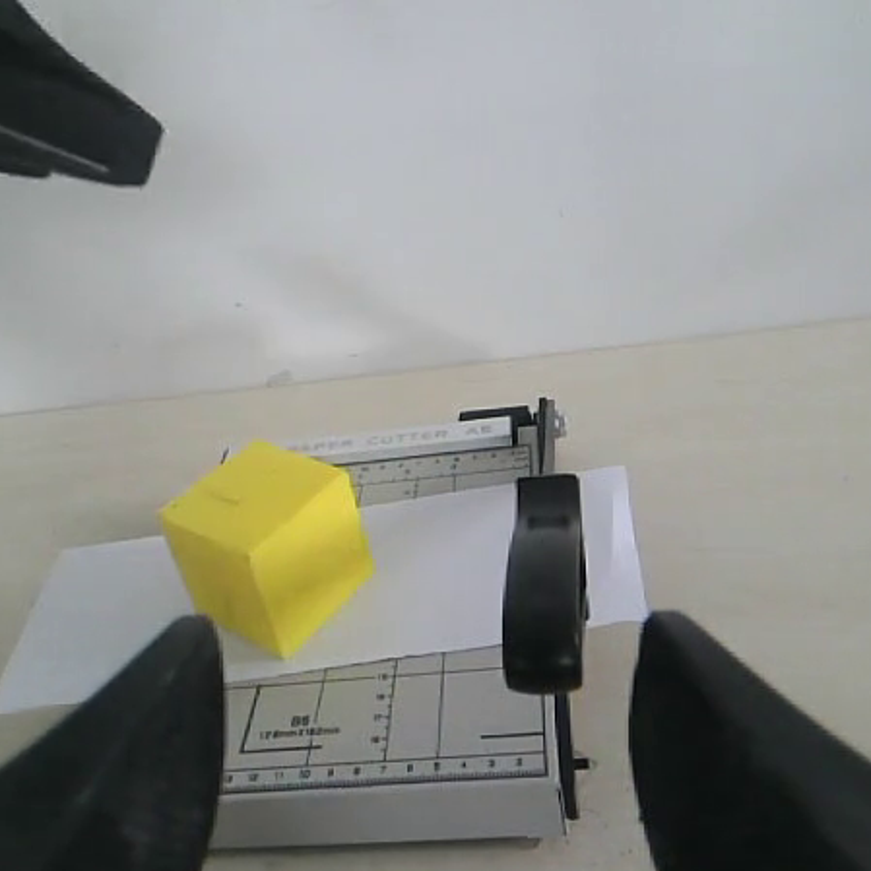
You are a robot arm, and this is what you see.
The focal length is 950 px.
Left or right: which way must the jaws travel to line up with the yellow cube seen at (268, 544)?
Left, judging by the image.

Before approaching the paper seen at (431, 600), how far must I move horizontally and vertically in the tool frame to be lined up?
The alignment correction needed for the paper seen at (431, 600) in the tool frame is 0.1 inches right and 5.9 inches down.

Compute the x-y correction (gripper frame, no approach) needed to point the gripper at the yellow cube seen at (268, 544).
The gripper should go 2.4 inches left and 4.2 inches down.

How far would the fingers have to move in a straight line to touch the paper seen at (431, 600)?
I estimate 12.0 inches.

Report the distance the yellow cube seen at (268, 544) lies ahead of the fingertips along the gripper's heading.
9.5 inches more.

